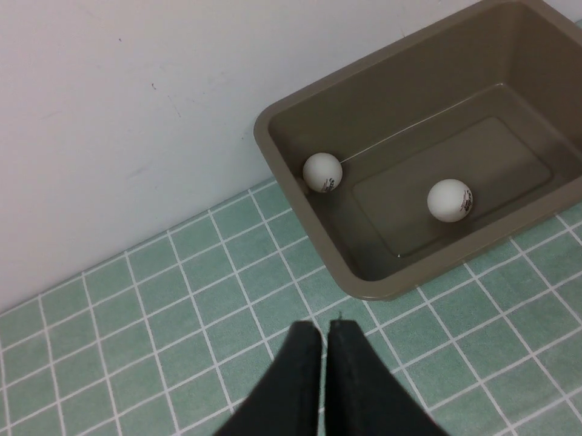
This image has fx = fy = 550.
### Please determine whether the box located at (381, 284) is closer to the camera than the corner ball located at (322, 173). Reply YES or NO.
YES

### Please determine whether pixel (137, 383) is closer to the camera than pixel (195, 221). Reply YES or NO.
YES

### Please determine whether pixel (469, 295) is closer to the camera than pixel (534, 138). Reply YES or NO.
YES

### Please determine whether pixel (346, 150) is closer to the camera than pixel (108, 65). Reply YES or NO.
NO

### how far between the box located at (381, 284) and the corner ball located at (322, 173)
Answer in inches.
The 3D distance between the box located at (381, 284) and the corner ball located at (322, 173) comes to 6.7 inches.

